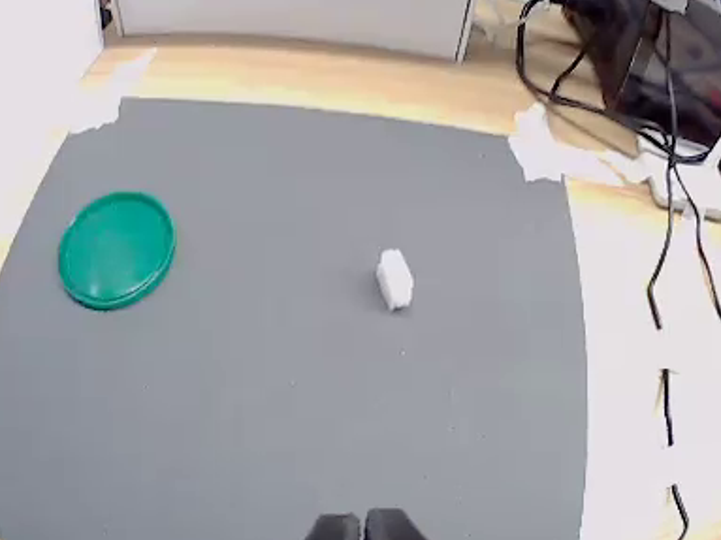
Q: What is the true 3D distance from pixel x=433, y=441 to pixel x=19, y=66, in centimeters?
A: 39.0
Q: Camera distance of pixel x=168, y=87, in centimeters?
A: 39.5
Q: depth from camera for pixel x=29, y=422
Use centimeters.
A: 23.7
